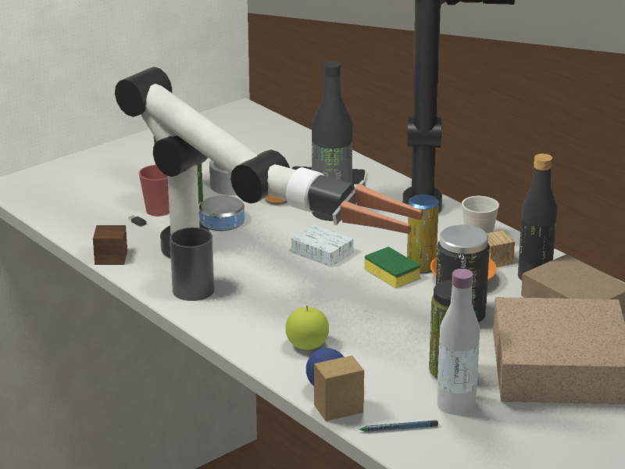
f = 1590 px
Kindly provide the distance between the pen near [400, 426] and the cup near [480, 213].
Somewhere around 2.0 feet.
Does the pen near [400, 426] or the cup near [480, 213] sit farther from the camera?
The cup is the farther one.
What distance separates pixel [205, 204] from the camera?
It's 9.8 feet away.
Would you say the block near [501, 248] sits under 5 feet away from the camera? Answer yes or no.
No
Please determine whether the can near [222, 213] is closer to the camera than pixel [367, 59]. Answer yes or no.
Yes
What is the depth separation between pixel [614, 375] and pixel [320, 247], the farther of the two?
Roughly 1.4 feet farther from the camera.
From where this photo was taken, how far away is pixel [269, 180]?
Its depth is about 8.6 feet.
